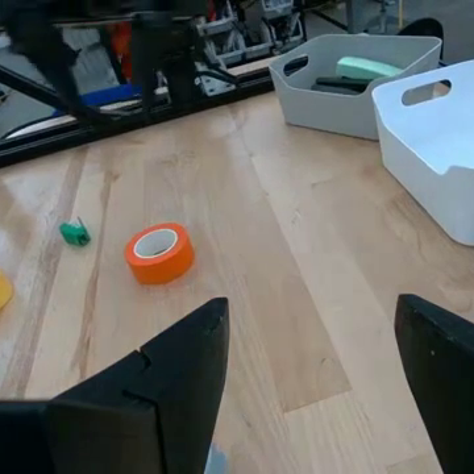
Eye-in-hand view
**Of right or left, which half of the picture contains the orange tape roll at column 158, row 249?**
Left

**Which way should the gripper drift, right or left, to steer clear of the white bin at column 469, row 142?**
Left

**Assuming grippers parked at each side edge of the image and the closer one picks things up, will the right gripper pick up the orange tape roll?**
No

**Would turning the camera right swing it away from or toward the white bin at column 469, row 142?**
Toward

